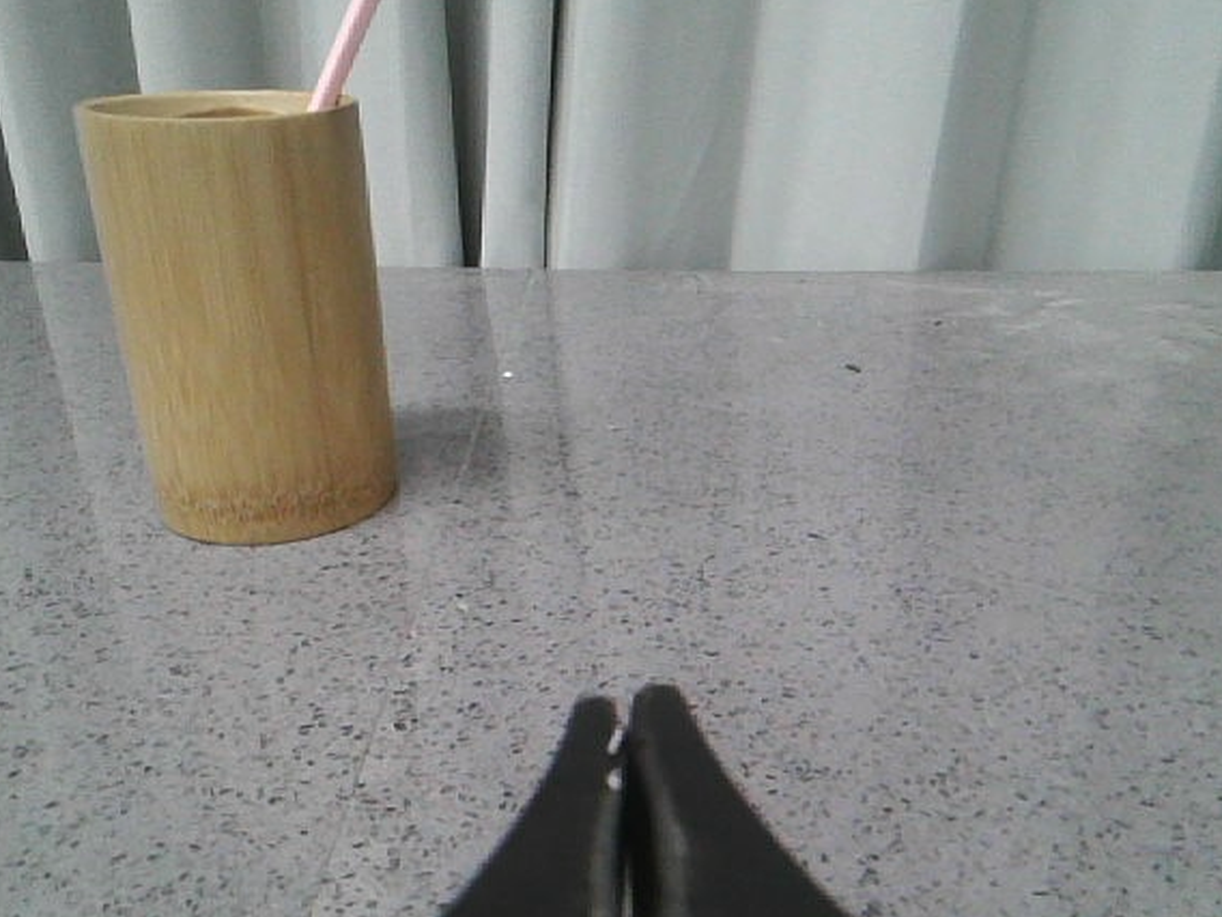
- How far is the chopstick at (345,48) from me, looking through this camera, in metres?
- About 0.33 m
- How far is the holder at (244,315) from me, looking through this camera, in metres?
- About 0.30 m
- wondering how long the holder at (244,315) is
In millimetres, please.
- About 143 mm
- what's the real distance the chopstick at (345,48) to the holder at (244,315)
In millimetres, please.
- About 96 mm
